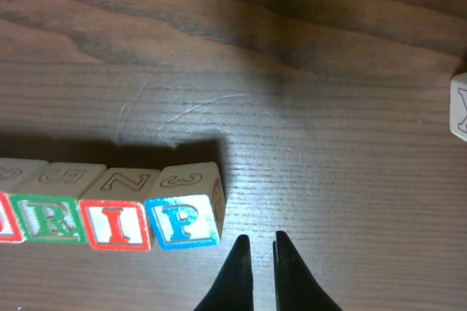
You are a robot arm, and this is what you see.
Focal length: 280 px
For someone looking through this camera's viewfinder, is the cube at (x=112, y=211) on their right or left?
left
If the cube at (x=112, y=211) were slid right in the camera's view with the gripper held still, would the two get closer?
yes
